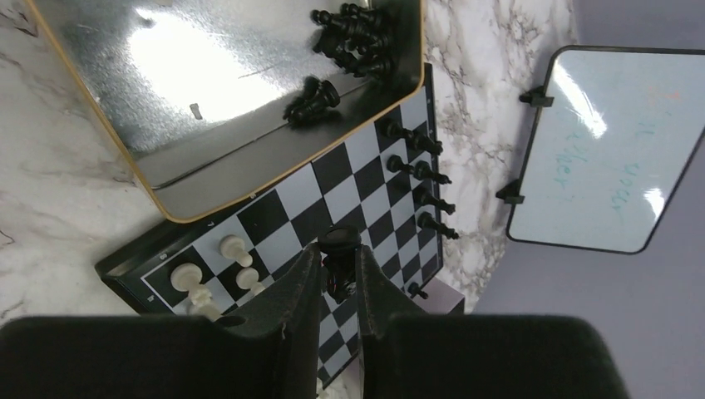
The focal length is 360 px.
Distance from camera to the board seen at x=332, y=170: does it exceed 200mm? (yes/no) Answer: Yes
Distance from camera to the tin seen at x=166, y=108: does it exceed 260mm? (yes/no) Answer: No
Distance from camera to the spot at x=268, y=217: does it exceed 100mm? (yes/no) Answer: Yes
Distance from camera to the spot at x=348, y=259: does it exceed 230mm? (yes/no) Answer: No
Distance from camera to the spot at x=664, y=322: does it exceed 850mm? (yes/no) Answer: No
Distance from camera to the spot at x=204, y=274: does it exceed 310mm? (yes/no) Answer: No
